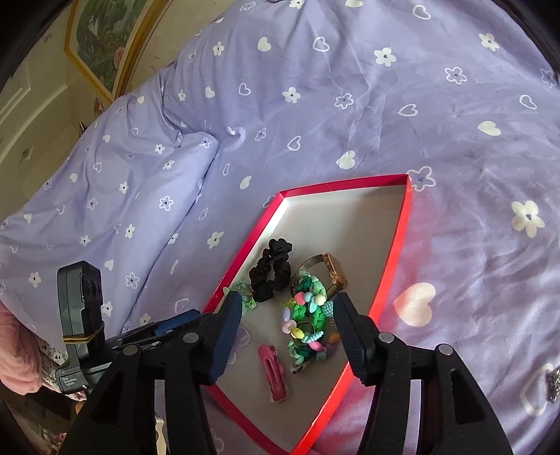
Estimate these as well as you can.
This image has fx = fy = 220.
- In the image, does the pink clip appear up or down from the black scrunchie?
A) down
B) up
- A) down
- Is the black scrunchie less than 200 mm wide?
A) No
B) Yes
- B) Yes
